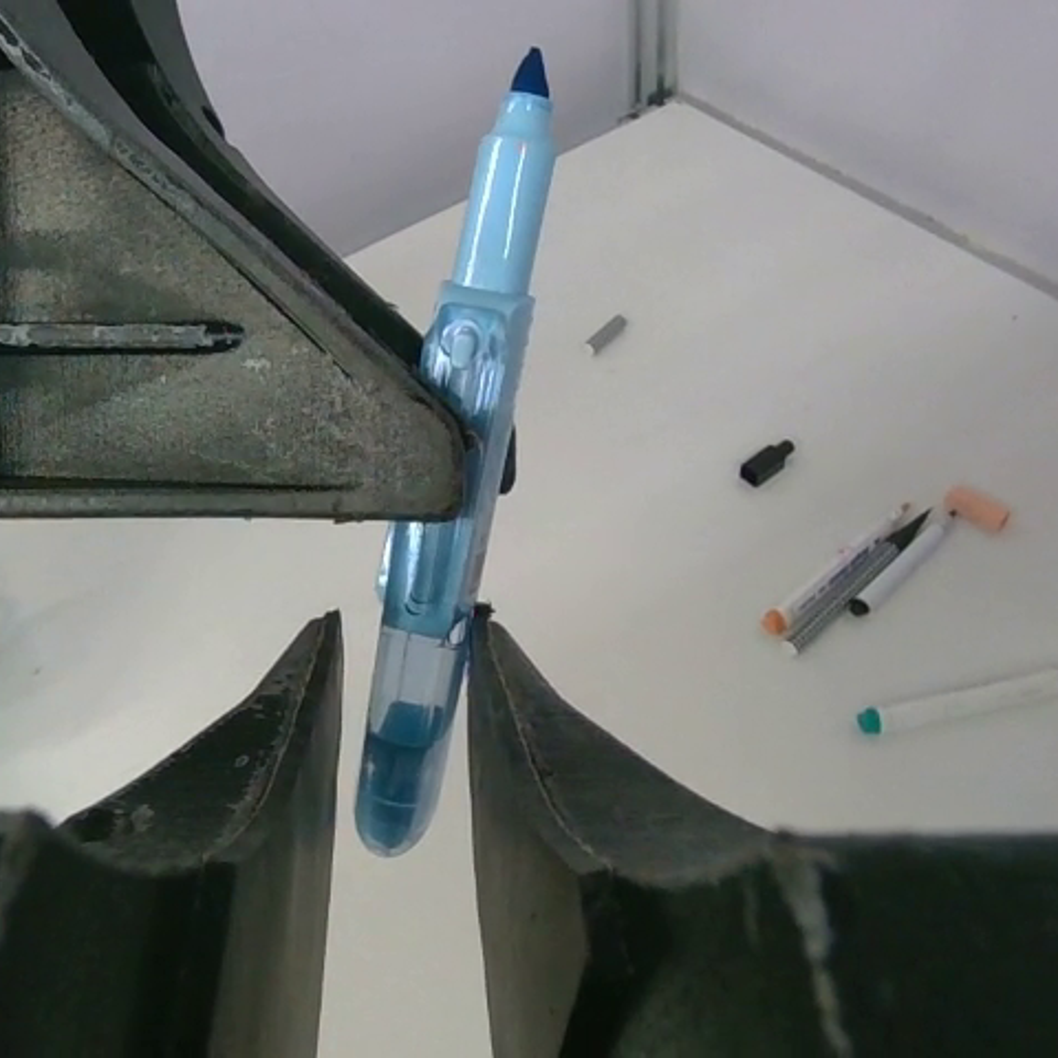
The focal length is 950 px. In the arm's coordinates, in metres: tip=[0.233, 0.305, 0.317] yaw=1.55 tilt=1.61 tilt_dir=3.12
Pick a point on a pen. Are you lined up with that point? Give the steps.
Pen: pixel (1028, 688)
Where the gripper would land if lowered straight down: (405, 636)
Offset right in the image ≈ 0.234 m
Offset up in the image ≈ 0.144 m, ignoring height (the point only appears below the landing spot because of the viewpoint)
Image right, in the arm's axes = (cos(yaw), sin(yaw)) = (cos(1.55), sin(1.55)) = (0.021, 1.000)
Image up, in the arm's axes = (-sin(yaw), cos(yaw)) = (-1.000, 0.021)
Move = offset right × image right + offset up × image up = 0.234 × (0.021, 1.000) + 0.144 × (-1.000, 0.021) = (-0.139, 0.237) m
Target = tip + move = (0.233, 0.305) + (-0.139, 0.237) = (0.094, 0.542) m
Distance to move = √((-0.139)² + 0.237²) = 0.275 m
Lined up (within 0.02 m)? 0.275 ≥ 0.02, so no
